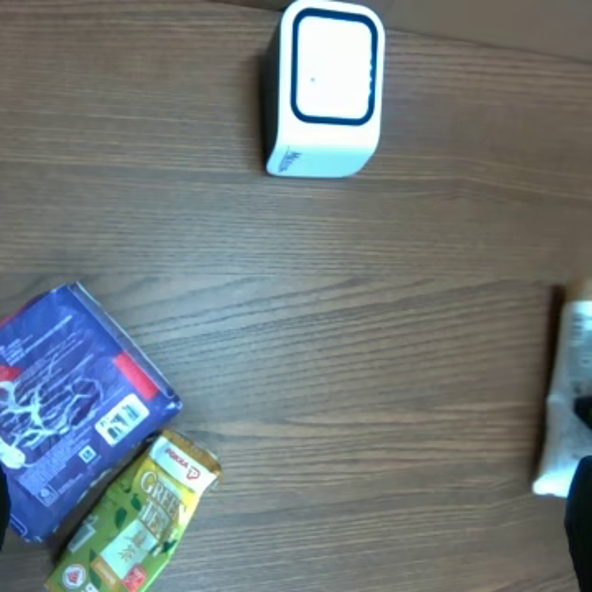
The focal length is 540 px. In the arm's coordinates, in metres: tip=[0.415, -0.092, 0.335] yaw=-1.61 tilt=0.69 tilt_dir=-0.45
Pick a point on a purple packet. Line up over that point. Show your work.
Purple packet: at (51, 395)
Where the gripper would land: (146, 411)
Gap right in the image ≈ -0.060 m
Gap up in the image ≈ 0.011 m
Image right, in the arm's axes = (cos(yaw), sin(yaw)) = (cos(-1.61), sin(-1.61)) = (-0.039, -0.999)
Image up, in the arm's axes = (-sin(yaw), cos(yaw)) = (0.999, -0.039)
Move = gap right * image right + gap up * image up = -0.060 * (-0.039, -0.999) + 0.011 * (0.999, -0.039) = (0.013, 0.060) m
Goal = tip + move = (0.415, -0.092) + (0.013, 0.060) = (0.428, -0.032) m
Length of the move = sqrt(0.013^2 + 0.060^2) = 0.061 m
Lined up before the move (within 0.02 m)? 0.061 >= 0.02, so no
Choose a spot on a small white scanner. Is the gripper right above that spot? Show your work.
Small white scanner: at (326, 60)
Where the gripper would land: (146, 411)
Gap right in the image ≈ 0.122 m
Gap up in the image ≈ 0.271 m
Image right, in the arm's axes = (cos(yaw), sin(yaw)) = (cos(-1.61), sin(-1.61)) = (-0.039, -0.999)
Image up, in the arm's axes = (-sin(yaw), cos(yaw)) = (0.999, -0.039)
Move = gap right * image right + gap up * image up = 0.122 * (-0.039, -0.999) + 0.271 * (0.999, -0.039) = (0.266, -0.132) m
Goal = tip + move = (0.415, -0.092) + (0.266, -0.132) = (0.681, -0.224) m
Length of the move = sqrt(0.266^2 + (-0.132)^2) = 0.297 m
Lined up (within 0.02 m)? 0.297 >= 0.02, so no
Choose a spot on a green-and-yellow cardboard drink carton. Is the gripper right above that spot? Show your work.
Green-and-yellow cardboard drink carton: at (132, 531)
Where the gripper would land: (146, 411)
Gap right in the image ≈ -0.005 m
Gap up in the image ≈ -0.082 m
Image right, in the arm's axes = (cos(yaw), sin(yaw)) = (cos(-1.61), sin(-1.61)) = (-0.039, -0.999)
Image up, in the arm's axes = (-sin(yaw), cos(yaw)) = (0.999, -0.039)
Move = gap right * image right + gap up * image up = -0.005 * (-0.039, -0.999) + (-0.082) * (0.999, -0.039) = (-0.082, 0.008) m
Goal = tip + move = (0.415, -0.092) + (-0.082, 0.008) = (0.333, -0.084) m
Length of the move = sqrt((-0.082)^2 + 0.008^2) = 0.082 m
Lined up (within 0.02 m)? 0.082 >= 0.02, so no
